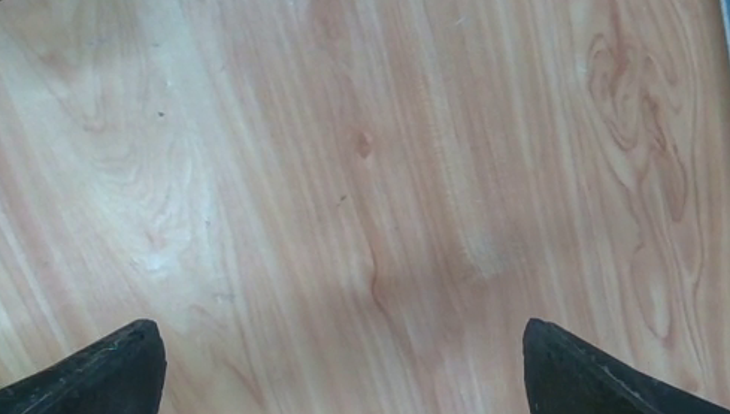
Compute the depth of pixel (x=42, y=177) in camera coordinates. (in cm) Close to 24.3cm.
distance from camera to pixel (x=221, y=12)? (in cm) Its depth is about 23.9cm.
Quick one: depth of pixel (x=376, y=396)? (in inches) 10.7in or so.
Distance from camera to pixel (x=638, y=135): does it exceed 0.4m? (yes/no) No
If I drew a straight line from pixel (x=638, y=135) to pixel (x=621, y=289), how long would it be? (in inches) Around 2.5in.
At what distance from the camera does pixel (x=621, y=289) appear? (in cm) Around 27.0cm.
